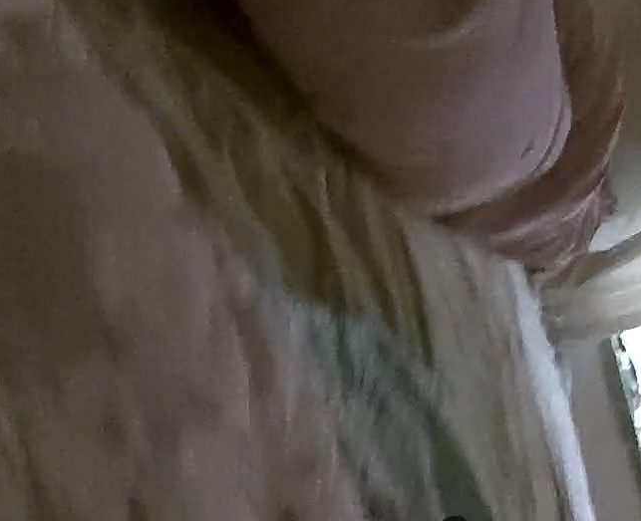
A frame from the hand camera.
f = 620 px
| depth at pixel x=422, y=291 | 537 mm |
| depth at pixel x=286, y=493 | 169 mm |
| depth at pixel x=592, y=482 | 2471 mm |
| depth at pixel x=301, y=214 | 357 mm |
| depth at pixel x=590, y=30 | 601 mm |
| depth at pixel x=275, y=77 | 391 mm |
